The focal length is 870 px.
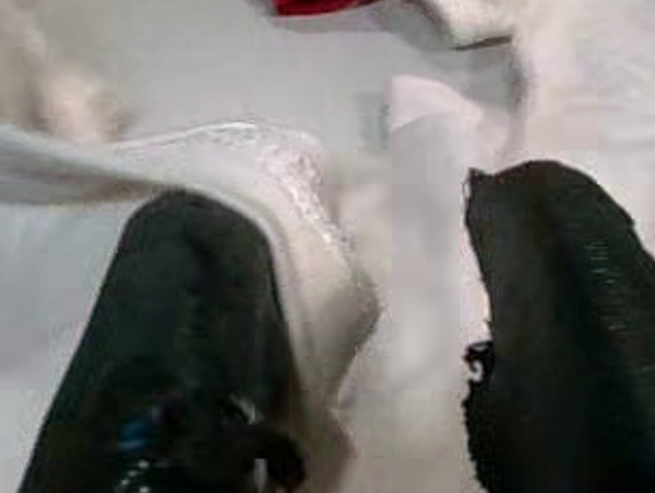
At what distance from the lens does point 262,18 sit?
1.384ft

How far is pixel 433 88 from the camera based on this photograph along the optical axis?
1.283ft

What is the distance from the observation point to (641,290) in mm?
70

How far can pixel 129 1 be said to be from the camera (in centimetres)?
41.7

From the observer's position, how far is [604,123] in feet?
1.32

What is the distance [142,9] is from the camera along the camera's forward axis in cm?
41.4

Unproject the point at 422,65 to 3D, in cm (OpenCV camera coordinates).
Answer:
(4.7, -9.0, 42.0)

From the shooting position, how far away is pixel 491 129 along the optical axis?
0.39 meters

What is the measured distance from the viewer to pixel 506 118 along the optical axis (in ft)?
1.32

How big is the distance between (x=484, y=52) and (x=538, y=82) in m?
0.04

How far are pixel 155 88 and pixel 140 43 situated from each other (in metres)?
0.03

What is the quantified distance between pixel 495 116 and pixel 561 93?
0.04 m

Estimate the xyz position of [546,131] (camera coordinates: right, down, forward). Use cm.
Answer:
(10.0, -5.3, 39.2)

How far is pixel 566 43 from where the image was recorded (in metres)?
0.43

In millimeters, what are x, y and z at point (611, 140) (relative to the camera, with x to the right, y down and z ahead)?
(131, -49, 396)
